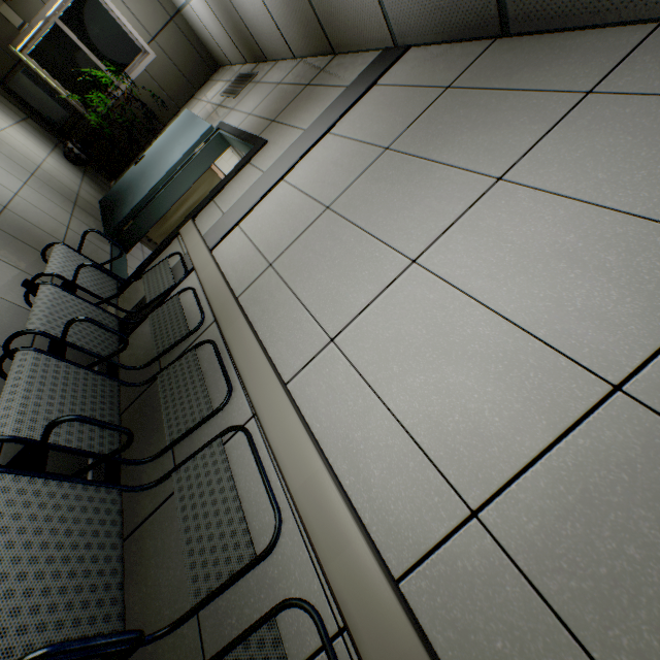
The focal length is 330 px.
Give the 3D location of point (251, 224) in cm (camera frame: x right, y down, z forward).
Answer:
(-58, -78, 244)

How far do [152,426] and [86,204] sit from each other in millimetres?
4568

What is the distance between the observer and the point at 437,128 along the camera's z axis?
1.78 meters

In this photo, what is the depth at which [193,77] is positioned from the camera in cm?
667

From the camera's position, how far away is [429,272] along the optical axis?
1338 millimetres

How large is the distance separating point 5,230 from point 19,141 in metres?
2.99

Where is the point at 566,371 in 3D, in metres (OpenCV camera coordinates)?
(0.66, 0.12, 0.92)

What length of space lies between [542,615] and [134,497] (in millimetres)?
1720

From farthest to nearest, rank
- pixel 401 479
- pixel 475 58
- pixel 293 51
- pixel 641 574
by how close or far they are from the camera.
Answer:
pixel 293 51, pixel 475 58, pixel 401 479, pixel 641 574

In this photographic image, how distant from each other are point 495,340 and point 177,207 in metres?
5.66

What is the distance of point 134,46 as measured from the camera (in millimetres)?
6176

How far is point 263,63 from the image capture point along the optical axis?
4824 millimetres

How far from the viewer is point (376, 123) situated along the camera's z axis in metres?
2.17

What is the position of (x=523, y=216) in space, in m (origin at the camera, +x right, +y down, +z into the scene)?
(0.72, -0.43, 1.23)

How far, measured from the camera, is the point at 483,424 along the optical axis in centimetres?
96

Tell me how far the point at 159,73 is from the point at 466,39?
681cm

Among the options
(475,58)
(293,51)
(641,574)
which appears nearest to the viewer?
(641,574)

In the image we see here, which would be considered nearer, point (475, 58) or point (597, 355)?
point (597, 355)

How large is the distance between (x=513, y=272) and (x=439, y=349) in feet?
1.20

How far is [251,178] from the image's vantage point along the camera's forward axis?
2879 mm

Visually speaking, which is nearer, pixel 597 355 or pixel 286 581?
pixel 597 355

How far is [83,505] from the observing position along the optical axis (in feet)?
3.76

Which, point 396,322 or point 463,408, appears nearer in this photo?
point 463,408
